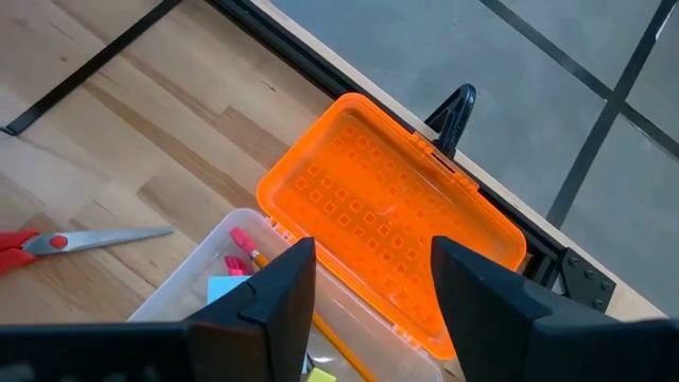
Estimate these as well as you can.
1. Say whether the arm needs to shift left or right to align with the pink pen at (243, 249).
left
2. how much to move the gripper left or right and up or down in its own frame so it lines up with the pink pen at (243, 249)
left 9.9 cm, down 9.2 cm
